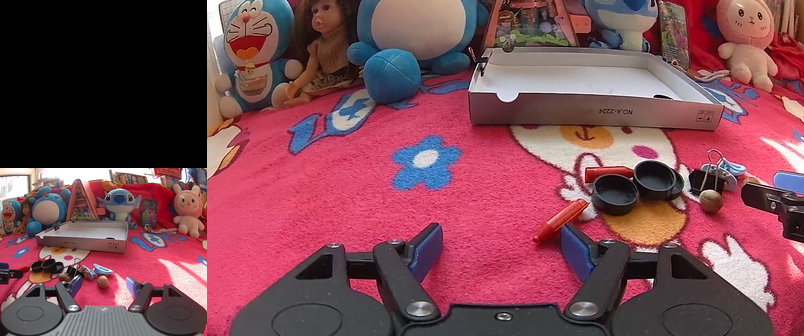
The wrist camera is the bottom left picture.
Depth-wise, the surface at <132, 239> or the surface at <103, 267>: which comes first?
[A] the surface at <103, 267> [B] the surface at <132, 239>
[A]
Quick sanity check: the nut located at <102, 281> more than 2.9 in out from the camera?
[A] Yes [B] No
[A]
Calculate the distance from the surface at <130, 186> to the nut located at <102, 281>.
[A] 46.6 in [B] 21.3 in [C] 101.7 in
[B]
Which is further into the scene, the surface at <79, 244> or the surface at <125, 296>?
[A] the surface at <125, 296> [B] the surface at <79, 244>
[B]
